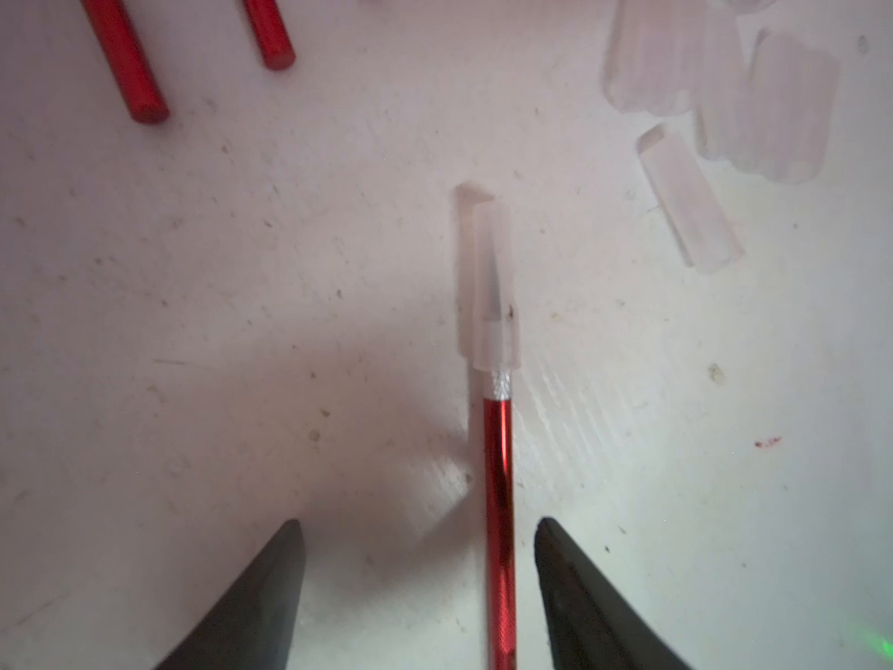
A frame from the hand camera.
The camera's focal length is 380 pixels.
- How do I reposition the tool tip sideways and up or down so it's aimed at the translucent protective cap at x=497, y=345?
- Right 2.2 cm; up 3.6 cm
- Along the gripper's pointing direction, would the translucent protective cap at x=497, y=345 lie beyond a 1 cm advance? True or false?
- True
